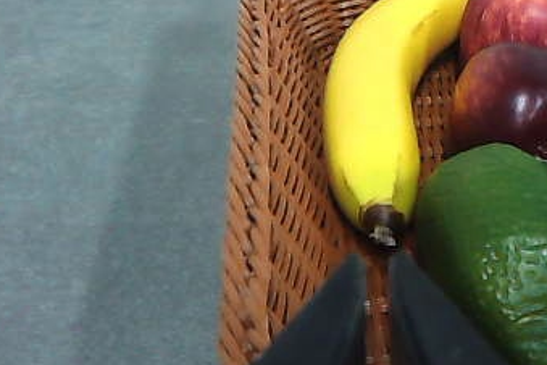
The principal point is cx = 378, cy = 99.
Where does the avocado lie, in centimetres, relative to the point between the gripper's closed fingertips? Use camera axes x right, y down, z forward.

3.7, 1.4, 7.9

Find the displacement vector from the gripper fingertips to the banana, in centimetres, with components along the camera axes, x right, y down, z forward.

0.0, -2.9, 17.6

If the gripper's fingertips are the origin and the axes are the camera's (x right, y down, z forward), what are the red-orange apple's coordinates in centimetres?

6.9, -7.0, 20.0

